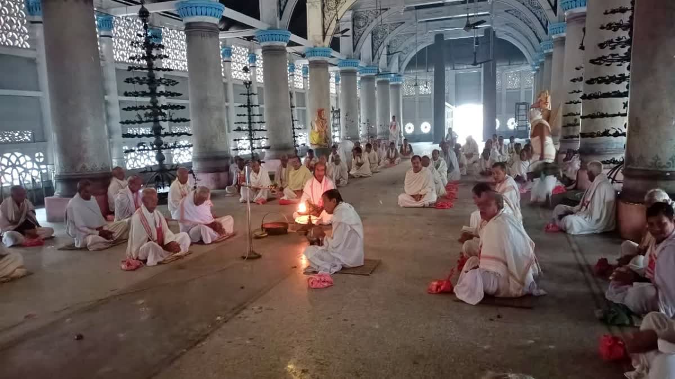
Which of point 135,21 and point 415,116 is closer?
point 135,21

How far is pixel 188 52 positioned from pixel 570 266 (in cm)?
990

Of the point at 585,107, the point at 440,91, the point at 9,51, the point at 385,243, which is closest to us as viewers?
the point at 385,243

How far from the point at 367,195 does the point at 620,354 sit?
8421 mm

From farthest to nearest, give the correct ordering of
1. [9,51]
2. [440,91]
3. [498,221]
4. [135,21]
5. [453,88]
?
[453,88], [440,91], [135,21], [9,51], [498,221]

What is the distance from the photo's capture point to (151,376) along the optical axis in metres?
3.36

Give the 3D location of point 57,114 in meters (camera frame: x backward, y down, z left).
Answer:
(-8.58, -1.34, 5.02)

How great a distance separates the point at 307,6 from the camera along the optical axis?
1764cm

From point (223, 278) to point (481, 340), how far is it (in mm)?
2981

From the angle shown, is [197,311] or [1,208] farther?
[1,208]

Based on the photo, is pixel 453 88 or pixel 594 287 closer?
pixel 594 287

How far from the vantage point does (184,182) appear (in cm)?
843

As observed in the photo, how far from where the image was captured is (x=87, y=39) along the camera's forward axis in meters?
8.66

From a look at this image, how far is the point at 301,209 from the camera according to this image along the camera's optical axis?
8062 millimetres

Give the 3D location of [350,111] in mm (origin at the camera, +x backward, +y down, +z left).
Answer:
(-21688, -3538, -573)

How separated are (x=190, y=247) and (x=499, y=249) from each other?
14.3 ft

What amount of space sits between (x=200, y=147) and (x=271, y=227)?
18.9ft

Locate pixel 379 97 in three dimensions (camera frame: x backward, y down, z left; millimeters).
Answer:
(-27484, -5290, -2435)

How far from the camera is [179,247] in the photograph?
6.30 metres

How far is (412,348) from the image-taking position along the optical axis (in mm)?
3592

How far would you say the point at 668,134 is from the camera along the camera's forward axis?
609 cm

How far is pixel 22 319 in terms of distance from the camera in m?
4.45

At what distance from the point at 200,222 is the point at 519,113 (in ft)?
103
